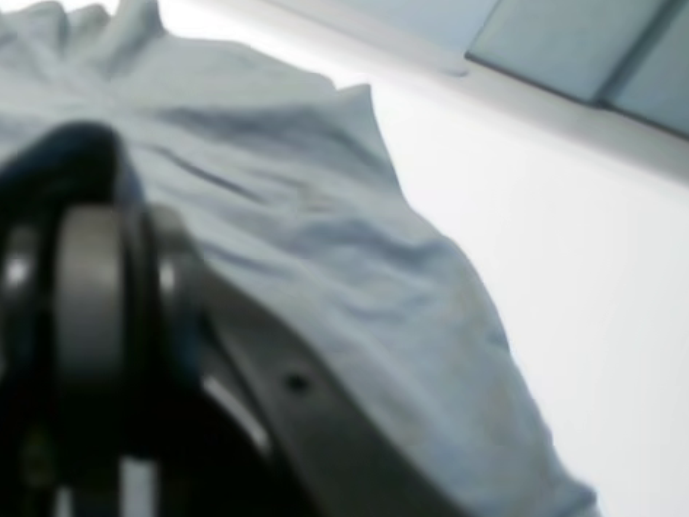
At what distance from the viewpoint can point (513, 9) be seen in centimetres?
65.5

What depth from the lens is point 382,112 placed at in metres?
0.487

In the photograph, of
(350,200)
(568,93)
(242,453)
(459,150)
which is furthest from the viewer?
(568,93)

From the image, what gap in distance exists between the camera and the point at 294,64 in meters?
0.466

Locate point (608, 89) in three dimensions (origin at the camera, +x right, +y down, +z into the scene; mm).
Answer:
(187, -125, 692)

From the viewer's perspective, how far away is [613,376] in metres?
0.352

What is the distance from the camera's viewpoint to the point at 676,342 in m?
0.404

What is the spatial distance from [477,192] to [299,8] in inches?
8.84

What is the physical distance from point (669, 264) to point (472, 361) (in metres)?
0.237

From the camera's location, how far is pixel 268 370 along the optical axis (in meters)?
0.085

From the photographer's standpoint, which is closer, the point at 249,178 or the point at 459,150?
the point at 249,178

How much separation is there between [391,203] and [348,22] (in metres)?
0.288

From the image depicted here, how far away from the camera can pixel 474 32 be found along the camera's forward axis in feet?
2.172

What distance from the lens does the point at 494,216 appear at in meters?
0.435

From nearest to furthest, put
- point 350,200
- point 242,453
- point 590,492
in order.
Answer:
point 242,453
point 590,492
point 350,200

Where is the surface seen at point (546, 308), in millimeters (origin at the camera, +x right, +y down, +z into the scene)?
(81, 22, 377)

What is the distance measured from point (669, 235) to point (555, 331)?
184 mm

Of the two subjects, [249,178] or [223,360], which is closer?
[223,360]

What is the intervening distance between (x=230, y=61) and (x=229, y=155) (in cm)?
10.9

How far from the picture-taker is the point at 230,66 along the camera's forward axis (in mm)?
430

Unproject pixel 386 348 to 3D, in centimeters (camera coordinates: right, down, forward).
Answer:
(1.2, 2.9, 27.1)

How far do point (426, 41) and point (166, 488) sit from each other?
59.4cm
